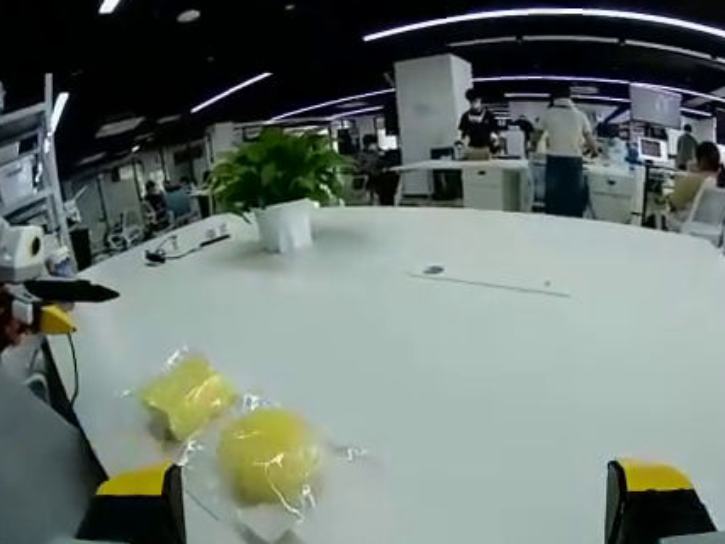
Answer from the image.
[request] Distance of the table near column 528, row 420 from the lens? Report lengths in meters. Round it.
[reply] That's 0.28 meters.
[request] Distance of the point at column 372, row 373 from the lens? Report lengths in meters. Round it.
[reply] That's 0.39 meters.
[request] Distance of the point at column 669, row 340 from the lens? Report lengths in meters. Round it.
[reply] That's 0.33 meters.
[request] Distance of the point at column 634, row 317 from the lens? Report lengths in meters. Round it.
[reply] That's 0.40 meters.
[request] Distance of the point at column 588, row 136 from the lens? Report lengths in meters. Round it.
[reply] That's 2.22 meters.
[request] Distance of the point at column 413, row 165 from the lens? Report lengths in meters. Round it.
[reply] That's 3.66 meters.
